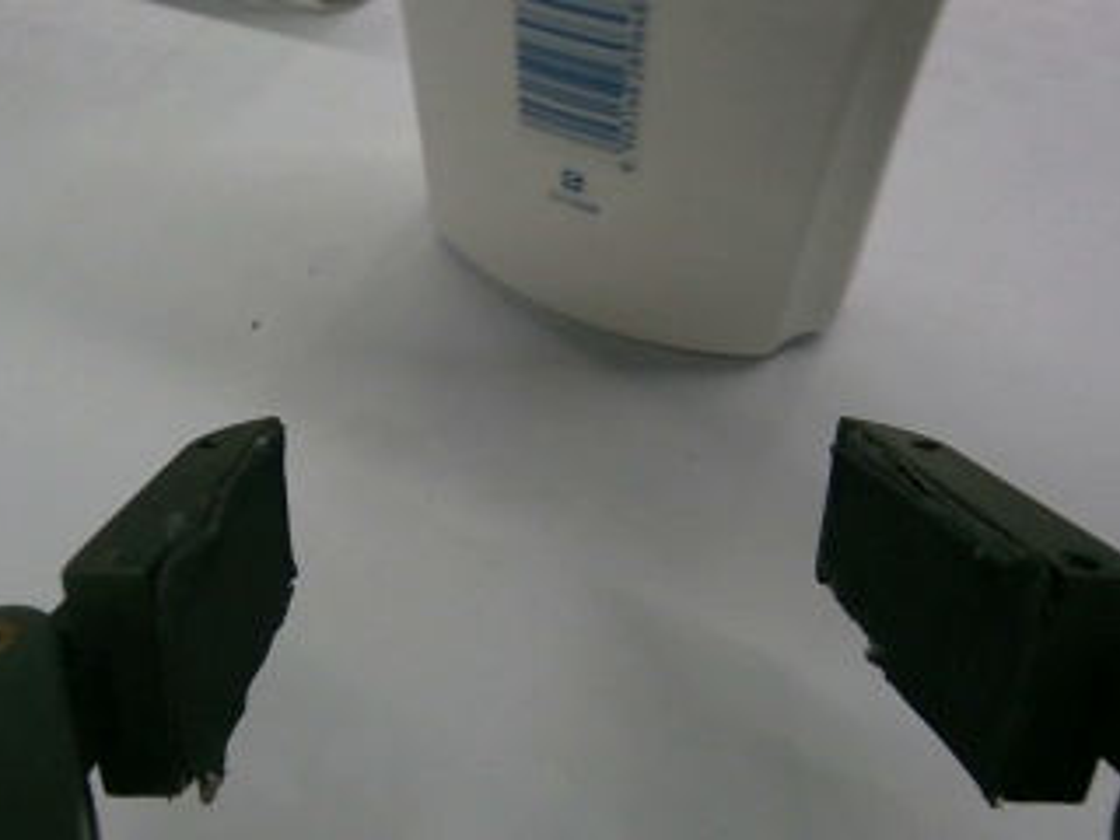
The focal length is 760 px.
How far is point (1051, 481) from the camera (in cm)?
14.5
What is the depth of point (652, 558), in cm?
14.4
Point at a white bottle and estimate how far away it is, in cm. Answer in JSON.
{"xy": [656, 131], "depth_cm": 12.3}
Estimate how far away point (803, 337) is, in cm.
16.8
